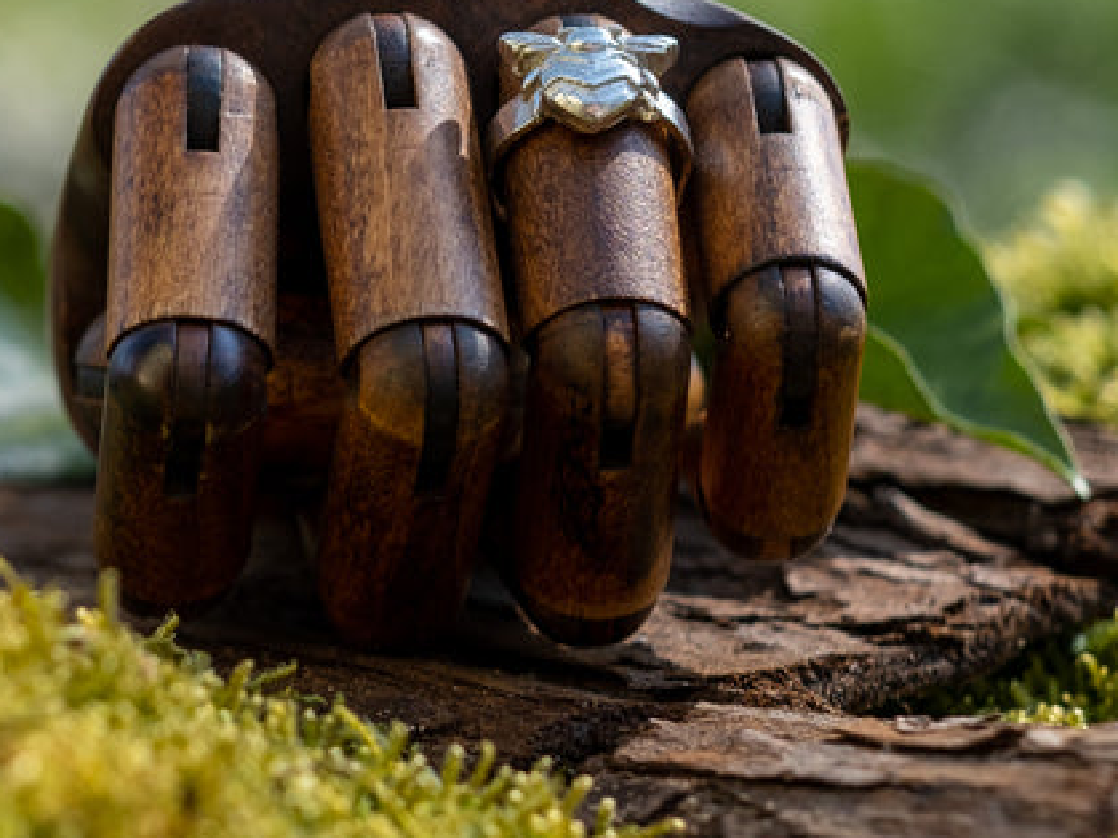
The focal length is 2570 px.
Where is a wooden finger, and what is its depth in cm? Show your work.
Position in the image: (406, 326)
Edges: (401, 17), (412, 641)
Size in the image = √((412 − 401)² + (641 − 17)²) = 624 px
Physical size ≈ 6.0 cm
Depth = focal length × physical size ÷ size in the image = 2570 × 6.0 ÷ 624 = 24.7 cm
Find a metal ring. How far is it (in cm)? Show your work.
Position in the image: (588, 89)
Edges: (502, 65), (681, 110)
Size in the image = √((681 − 502)² + (110 − 65)²) = 185 px
Physical size ≈ 1.8 cm
Depth = focal length × physical size ÷ size in the image = 2570 × 1.8 ÷ 185 = 25.0 cm
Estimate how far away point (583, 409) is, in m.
0.242
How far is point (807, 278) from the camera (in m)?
0.248
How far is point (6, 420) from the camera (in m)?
0.346
